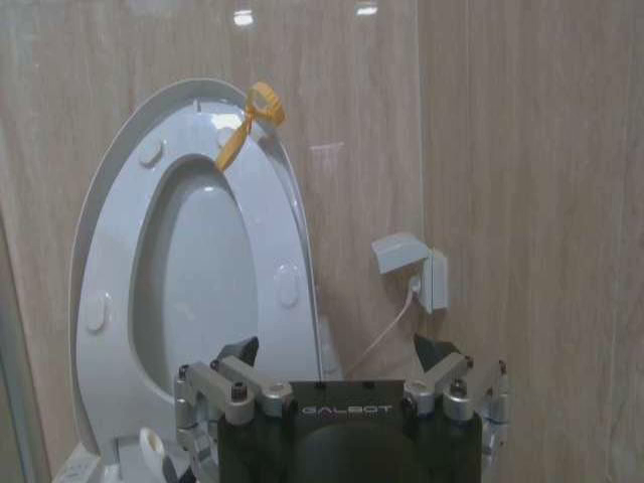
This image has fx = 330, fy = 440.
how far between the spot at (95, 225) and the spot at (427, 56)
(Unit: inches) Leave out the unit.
27.7

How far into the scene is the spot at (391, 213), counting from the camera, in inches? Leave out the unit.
32.0

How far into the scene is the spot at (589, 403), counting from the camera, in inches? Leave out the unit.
13.3

